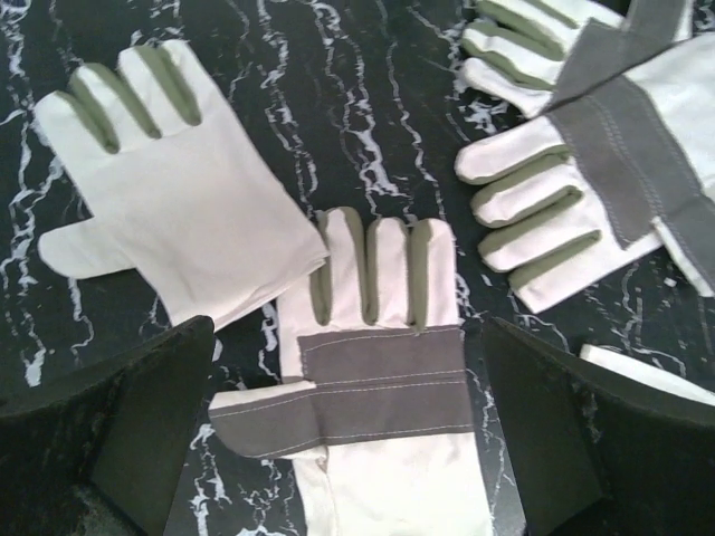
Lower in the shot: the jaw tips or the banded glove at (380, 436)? In the shot, the banded glove at (380, 436) appears lower than the jaw tips.
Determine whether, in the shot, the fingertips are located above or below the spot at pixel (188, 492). In the shot, the fingertips are above the spot at pixel (188, 492).
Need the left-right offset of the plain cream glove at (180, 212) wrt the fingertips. The sideways correction needed to align the end effector with the plain cream glove at (180, 212) is 0.130 metres left.
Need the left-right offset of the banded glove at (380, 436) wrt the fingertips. The sideways correction needed to align the end effector with the banded glove at (380, 436) is 0.022 metres right.
